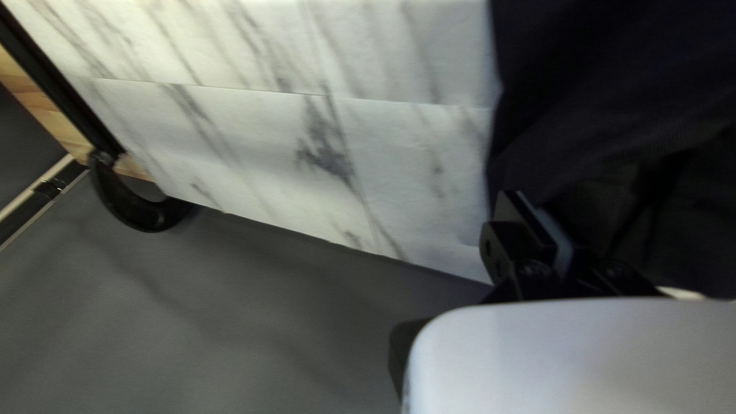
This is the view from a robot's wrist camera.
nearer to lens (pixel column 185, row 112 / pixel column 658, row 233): Pixel column 658, row 233.
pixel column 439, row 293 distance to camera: 32.7 cm.
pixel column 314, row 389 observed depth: 30.5 cm.
